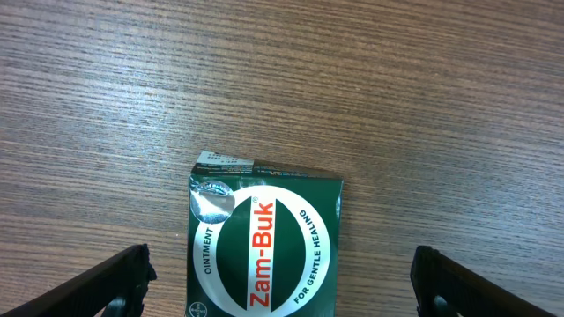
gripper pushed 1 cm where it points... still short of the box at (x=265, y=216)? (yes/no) yes
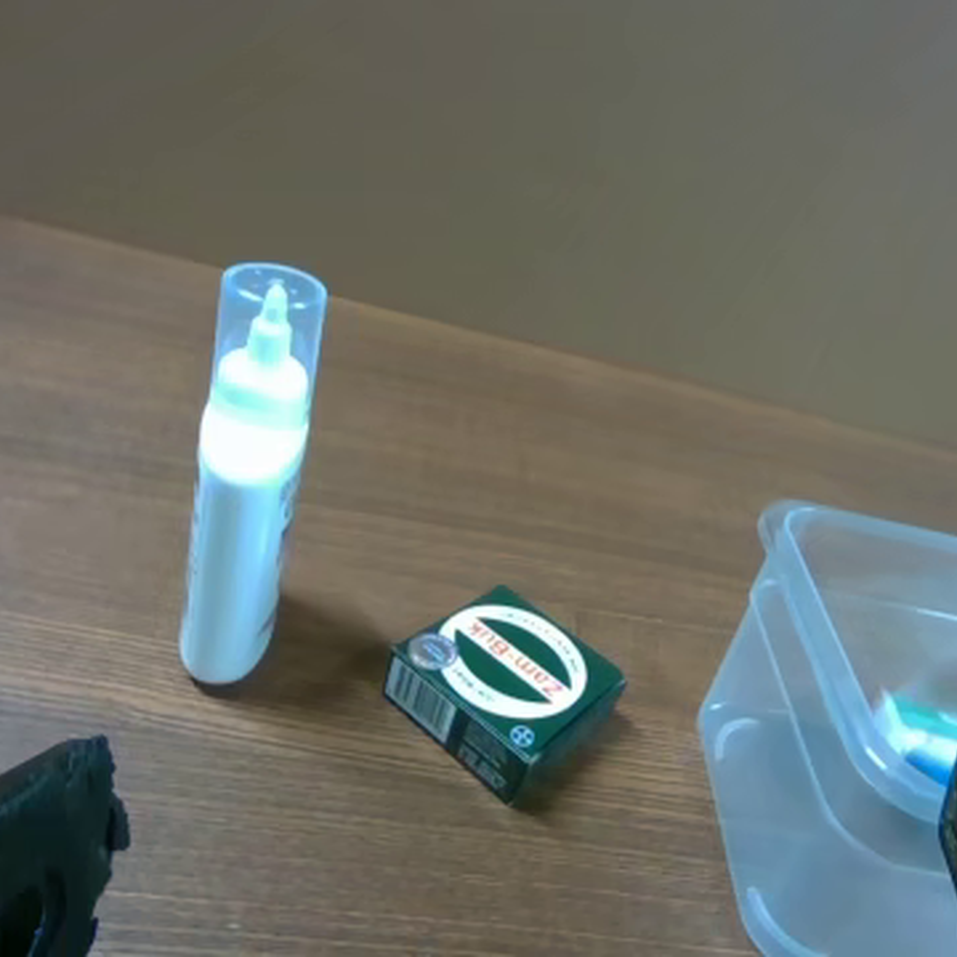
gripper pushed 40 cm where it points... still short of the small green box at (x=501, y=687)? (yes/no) no
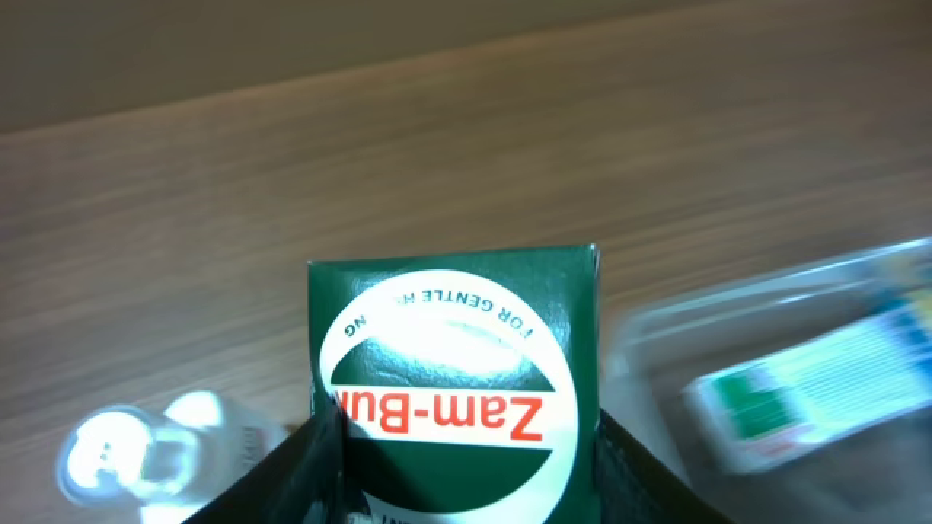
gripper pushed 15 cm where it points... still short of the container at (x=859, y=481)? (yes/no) no
